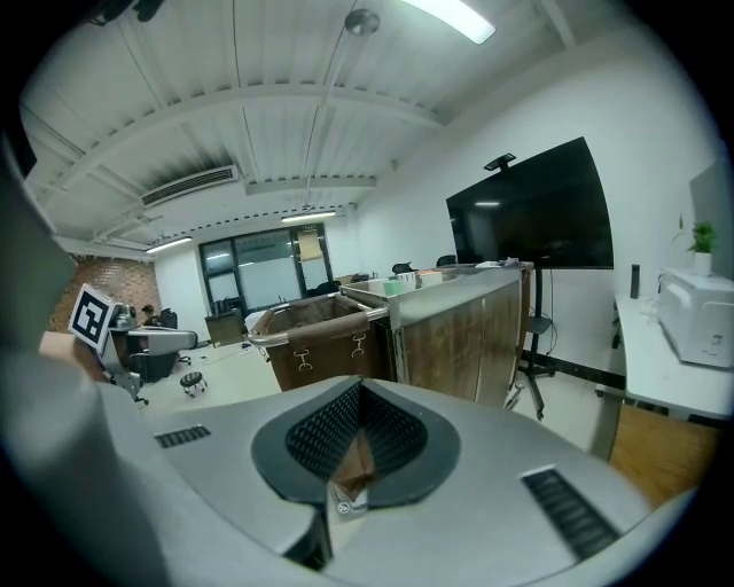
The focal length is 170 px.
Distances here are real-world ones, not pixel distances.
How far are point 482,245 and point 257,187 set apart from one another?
3320 mm

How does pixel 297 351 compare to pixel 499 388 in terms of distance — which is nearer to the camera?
pixel 297 351

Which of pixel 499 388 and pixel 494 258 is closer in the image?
pixel 499 388

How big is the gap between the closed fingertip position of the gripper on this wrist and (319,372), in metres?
0.303

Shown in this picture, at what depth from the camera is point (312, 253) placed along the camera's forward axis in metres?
4.661

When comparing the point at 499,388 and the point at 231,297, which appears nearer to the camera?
the point at 499,388

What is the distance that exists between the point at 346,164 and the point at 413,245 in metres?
1.774

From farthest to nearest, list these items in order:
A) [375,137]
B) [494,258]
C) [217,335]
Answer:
[217,335], [375,137], [494,258]

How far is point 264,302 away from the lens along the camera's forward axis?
436.1 centimetres

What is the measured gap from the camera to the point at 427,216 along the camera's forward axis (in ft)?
7.497

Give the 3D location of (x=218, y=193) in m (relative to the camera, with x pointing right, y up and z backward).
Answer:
(-2.481, 1.716, -2.257)

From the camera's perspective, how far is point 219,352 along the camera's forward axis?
2.985 metres

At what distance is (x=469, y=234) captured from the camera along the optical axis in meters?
1.322

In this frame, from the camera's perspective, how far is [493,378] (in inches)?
24.66

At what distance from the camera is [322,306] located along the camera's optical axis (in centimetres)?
74.5

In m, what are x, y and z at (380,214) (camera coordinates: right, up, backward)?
(0.388, 1.594, -3.405)

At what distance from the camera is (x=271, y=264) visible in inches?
171.36

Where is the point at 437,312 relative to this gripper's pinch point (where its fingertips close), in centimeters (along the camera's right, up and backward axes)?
(21.1, -0.2, -33.5)

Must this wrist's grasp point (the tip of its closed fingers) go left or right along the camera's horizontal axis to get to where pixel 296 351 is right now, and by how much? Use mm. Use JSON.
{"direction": "left", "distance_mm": 128}

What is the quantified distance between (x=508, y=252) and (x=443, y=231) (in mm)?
1197

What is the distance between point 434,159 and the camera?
6.100 feet

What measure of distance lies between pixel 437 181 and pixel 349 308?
2288 millimetres

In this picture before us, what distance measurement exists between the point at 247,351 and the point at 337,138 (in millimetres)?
3889

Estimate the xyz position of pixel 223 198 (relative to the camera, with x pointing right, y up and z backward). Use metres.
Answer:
(-2.588, 1.742, -2.502)

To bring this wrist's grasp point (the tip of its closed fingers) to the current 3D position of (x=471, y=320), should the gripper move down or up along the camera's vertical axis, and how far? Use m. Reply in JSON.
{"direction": "down", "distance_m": 0.041}

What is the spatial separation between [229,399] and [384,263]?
3.459 meters

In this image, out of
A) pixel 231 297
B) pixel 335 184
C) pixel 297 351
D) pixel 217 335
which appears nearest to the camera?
pixel 297 351
